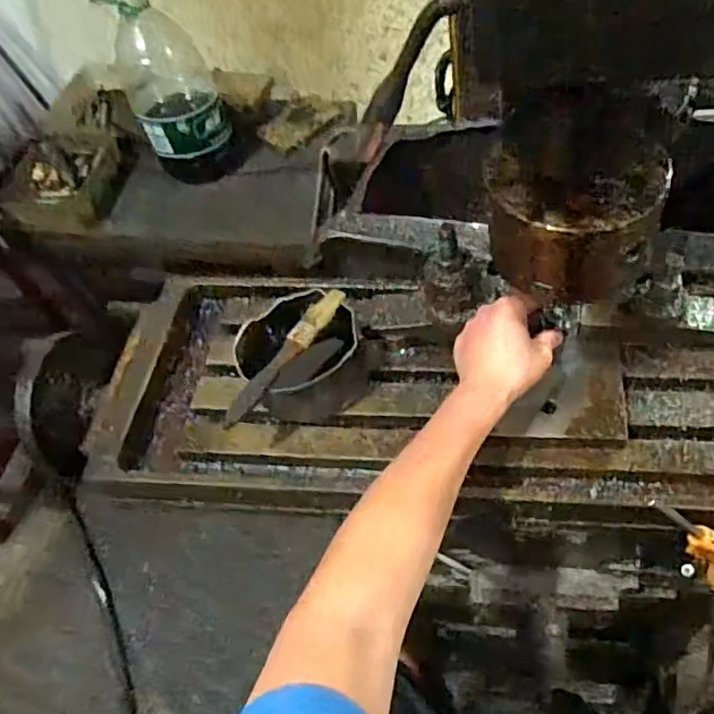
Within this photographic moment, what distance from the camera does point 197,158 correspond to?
147.7 cm

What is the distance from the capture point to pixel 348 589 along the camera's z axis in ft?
1.154

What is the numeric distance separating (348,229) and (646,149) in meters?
0.369

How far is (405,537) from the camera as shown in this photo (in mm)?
380

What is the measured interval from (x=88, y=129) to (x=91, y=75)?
13.5cm

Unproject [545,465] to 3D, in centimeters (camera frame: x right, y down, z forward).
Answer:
(16.4, 9.4, 51.4)

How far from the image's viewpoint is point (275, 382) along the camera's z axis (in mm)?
562

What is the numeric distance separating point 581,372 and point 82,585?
1.403 m

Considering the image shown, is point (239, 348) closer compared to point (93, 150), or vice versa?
point (239, 348)

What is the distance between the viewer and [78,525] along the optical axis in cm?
166.0

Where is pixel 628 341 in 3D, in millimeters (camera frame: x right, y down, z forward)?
(252, -13, 551)

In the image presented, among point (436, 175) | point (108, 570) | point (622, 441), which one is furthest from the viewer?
point (108, 570)

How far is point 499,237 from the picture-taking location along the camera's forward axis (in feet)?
1.503

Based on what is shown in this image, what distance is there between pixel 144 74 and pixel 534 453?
127.8 centimetres

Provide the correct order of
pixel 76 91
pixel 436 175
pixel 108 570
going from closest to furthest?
1. pixel 436 175
2. pixel 108 570
3. pixel 76 91

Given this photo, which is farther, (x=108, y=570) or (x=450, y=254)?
(x=108, y=570)

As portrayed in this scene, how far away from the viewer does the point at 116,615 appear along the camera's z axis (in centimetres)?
147.0

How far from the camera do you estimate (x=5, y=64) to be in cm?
201.1

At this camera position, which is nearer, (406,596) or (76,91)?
(406,596)

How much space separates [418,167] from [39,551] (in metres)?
1.362

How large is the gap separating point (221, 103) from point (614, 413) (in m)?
1.230

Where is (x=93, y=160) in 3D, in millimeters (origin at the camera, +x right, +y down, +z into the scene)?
(-570, -431, 1597)

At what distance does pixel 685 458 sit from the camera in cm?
48.5
